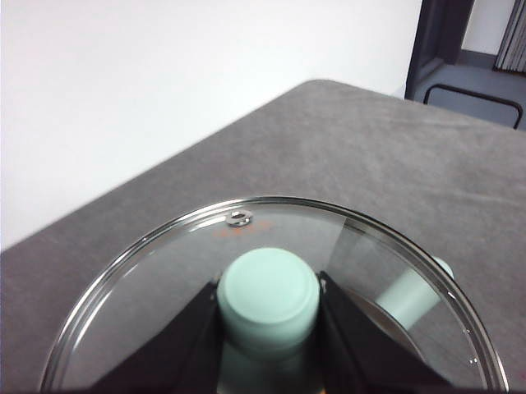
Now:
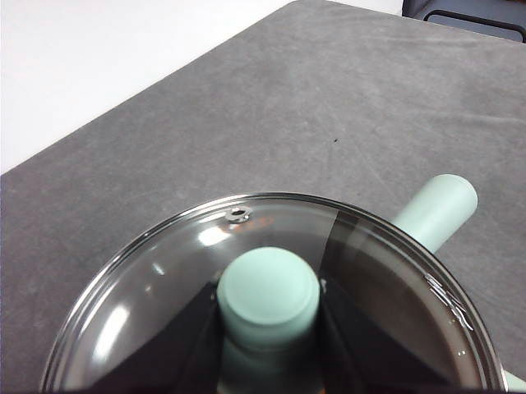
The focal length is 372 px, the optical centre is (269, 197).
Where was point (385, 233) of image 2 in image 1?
moved
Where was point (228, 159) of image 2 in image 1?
hidden
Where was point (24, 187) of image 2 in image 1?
[65, 238]
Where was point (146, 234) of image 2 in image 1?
moved
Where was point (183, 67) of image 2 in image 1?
[209, 136]
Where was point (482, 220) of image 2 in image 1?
[468, 290]
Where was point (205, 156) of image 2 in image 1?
hidden
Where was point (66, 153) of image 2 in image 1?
[104, 209]
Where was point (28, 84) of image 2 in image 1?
[79, 150]
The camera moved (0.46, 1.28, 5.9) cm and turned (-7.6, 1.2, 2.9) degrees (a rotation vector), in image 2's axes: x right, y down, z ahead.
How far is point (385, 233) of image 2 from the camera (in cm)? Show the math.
Match in image 1: it moved, so can't triangulate
Estimated depth: about 17.3 cm
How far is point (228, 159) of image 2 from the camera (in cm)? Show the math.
Match in image 1: hidden, so can't triangulate
Estimated depth: about 43.2 cm
